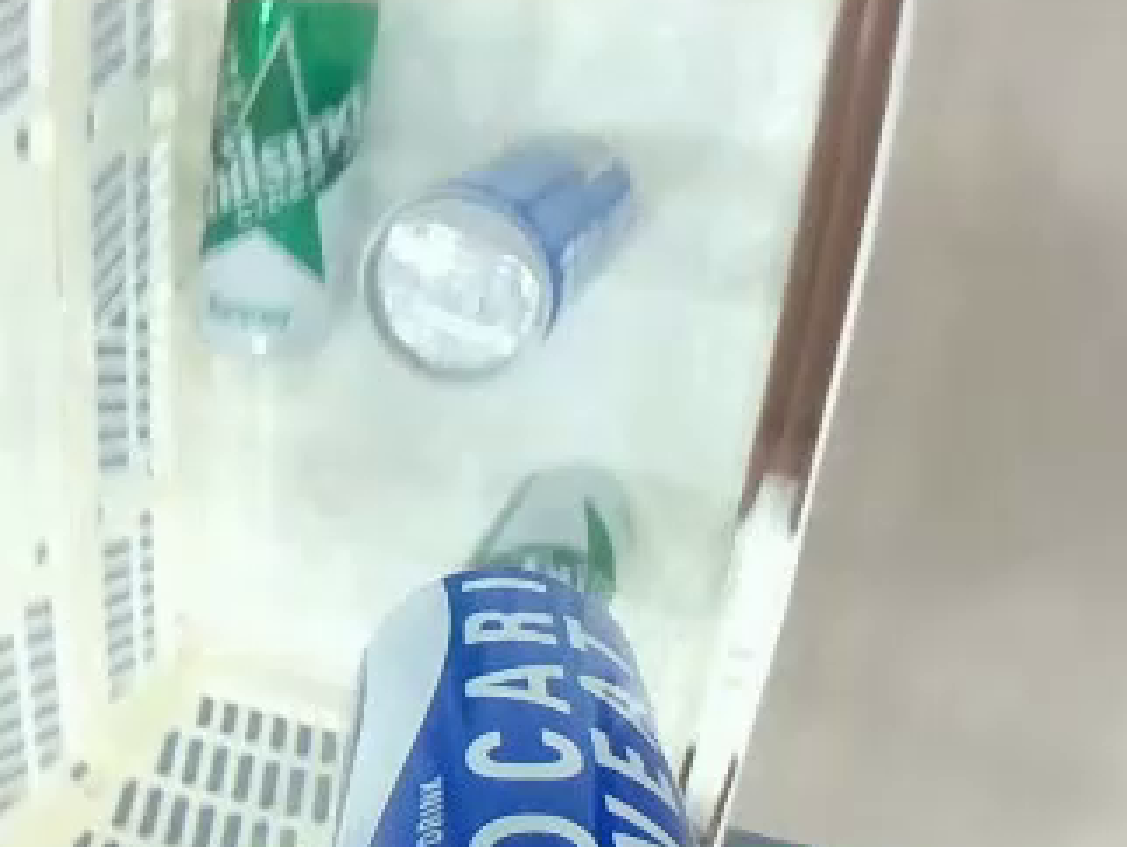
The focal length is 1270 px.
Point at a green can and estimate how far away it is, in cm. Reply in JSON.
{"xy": [288, 229], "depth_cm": 41.7}
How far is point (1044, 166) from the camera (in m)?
0.377
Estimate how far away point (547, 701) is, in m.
0.165
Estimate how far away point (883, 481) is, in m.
0.445
